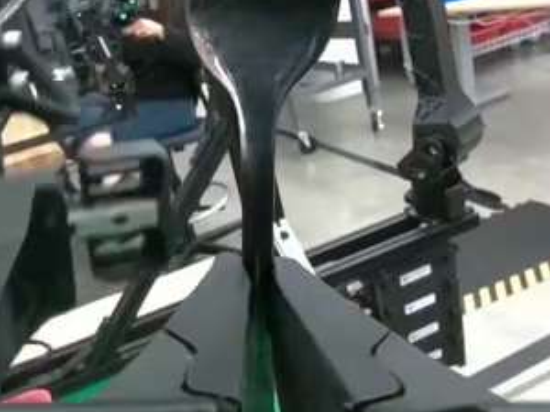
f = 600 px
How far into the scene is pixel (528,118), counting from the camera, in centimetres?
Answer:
Approx. 361.8 centimetres.
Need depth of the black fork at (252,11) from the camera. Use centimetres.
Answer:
Approx. 9.5 centimetres.
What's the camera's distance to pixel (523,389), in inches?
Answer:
Approx. 68.1 inches.
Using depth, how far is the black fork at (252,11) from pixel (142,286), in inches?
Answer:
Approx. 22.3 inches.
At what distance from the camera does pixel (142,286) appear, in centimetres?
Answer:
Approx. 63.0 centimetres.
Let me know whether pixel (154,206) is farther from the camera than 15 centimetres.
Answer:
Yep.
